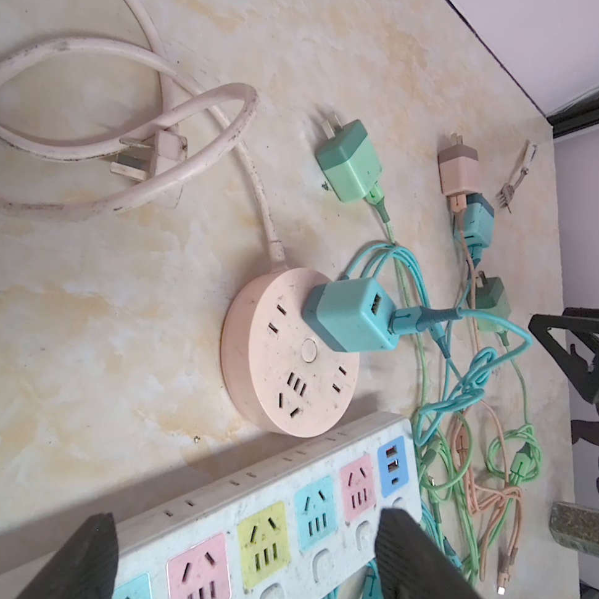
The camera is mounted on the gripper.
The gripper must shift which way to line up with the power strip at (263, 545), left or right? right
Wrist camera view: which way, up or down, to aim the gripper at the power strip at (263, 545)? down
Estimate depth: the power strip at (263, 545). 0.228 m
